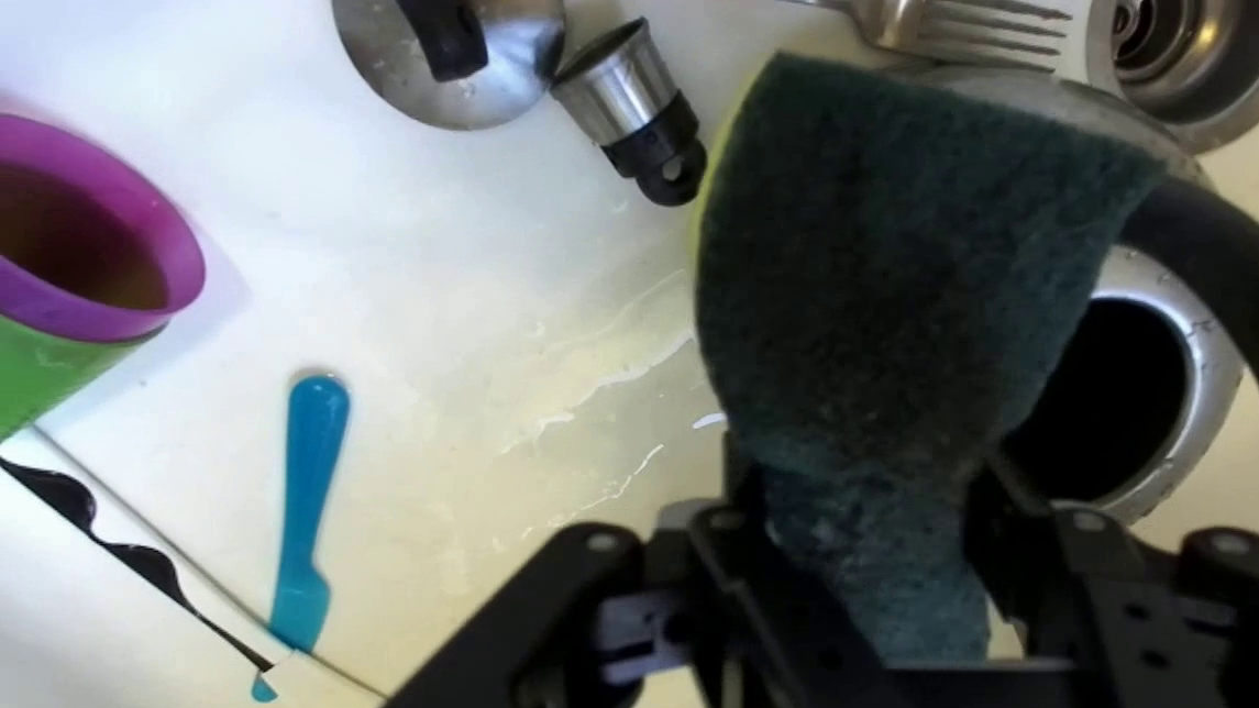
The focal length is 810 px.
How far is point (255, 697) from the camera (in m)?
0.380
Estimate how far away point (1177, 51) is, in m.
0.357
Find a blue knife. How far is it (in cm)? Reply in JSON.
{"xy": [315, 506], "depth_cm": 34.7}
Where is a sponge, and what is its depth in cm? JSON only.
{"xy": [901, 264], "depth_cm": 12.0}
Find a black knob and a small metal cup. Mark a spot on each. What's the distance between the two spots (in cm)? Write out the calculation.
Black knob: pixel (449, 42), depth ≈ 24.2 cm
Small metal cup: pixel (626, 100), depth ≈ 27.3 cm
Gap in the image plane ≈ 5.0 cm
Depth gap = 27.3 - 24.2 = 3.1 cm
Total distance = √(gap in the image plane² + depth gap²) = √(5.0² + 3.1²) = 5.9 cm
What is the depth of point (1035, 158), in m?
0.112
